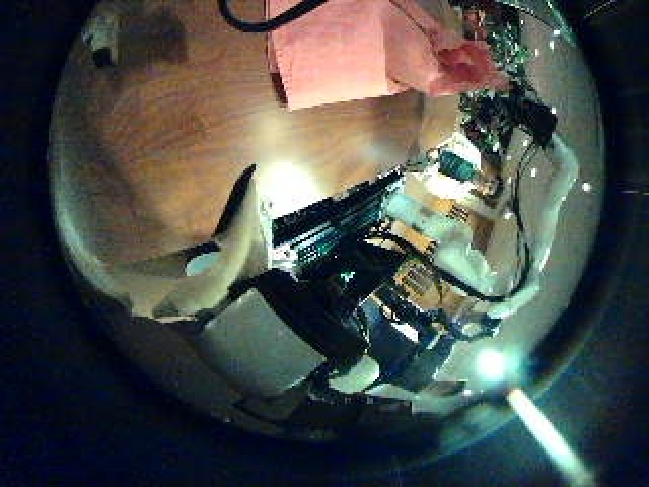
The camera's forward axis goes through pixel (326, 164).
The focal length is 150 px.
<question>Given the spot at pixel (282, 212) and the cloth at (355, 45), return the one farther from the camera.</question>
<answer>the spot at pixel (282, 212)</answer>
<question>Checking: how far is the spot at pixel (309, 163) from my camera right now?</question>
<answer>19.2 centimeters</answer>
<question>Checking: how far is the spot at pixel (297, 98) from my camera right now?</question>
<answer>13.2 centimeters</answer>
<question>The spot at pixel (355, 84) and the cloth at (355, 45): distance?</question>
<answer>4.8 centimeters</answer>
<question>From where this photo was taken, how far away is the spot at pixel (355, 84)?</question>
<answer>17.3 centimeters</answer>
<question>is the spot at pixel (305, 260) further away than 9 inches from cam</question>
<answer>yes</answer>
